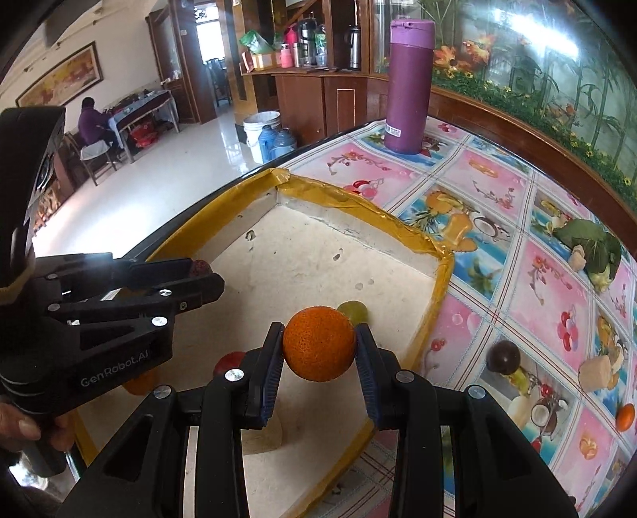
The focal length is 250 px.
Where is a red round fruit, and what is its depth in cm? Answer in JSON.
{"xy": [229, 362], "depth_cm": 13.3}
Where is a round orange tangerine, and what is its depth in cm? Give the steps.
Position in the image: (320, 343)
Opposite edges: (282, 344), (355, 344)
Apparent span = 355 - 282 = 73 px
Physical span ≈ 3.1 cm
Distance = focal length · physical span / apparent span = 250 · 3.1 / 73 = 10.6 cm
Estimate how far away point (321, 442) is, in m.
0.12
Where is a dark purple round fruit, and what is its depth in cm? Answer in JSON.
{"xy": [503, 356], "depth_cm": 12.6}
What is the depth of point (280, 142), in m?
1.36
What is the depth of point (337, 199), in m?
0.20
